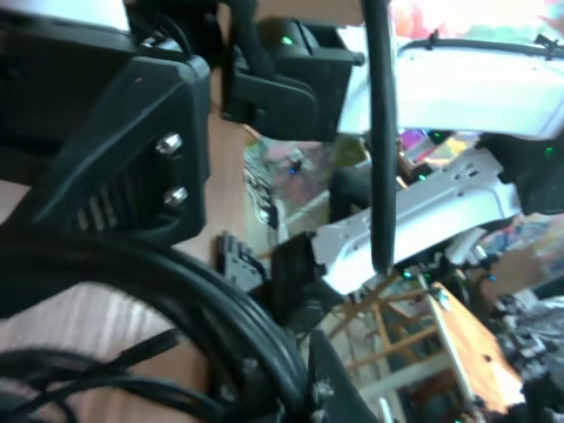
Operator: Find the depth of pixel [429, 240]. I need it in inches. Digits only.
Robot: 14.4
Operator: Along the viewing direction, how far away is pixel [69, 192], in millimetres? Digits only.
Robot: 100
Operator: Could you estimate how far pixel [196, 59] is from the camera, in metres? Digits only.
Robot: 0.127
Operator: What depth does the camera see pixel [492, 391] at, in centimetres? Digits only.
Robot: 145.1
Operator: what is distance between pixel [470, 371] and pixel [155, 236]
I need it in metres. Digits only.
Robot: 1.529
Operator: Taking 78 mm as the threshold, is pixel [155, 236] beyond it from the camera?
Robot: yes
